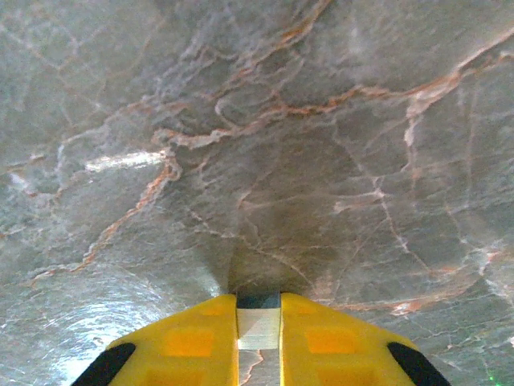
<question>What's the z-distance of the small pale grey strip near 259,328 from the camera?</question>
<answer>8.9 centimeters</answer>
